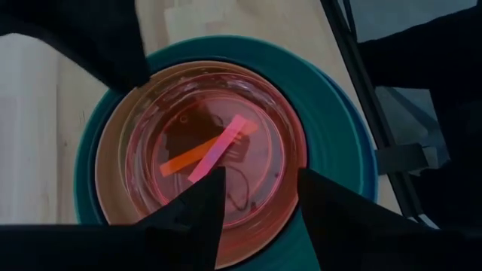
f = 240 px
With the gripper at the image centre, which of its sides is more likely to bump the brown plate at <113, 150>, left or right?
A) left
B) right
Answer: A)
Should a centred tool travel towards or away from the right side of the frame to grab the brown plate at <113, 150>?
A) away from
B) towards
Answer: A)
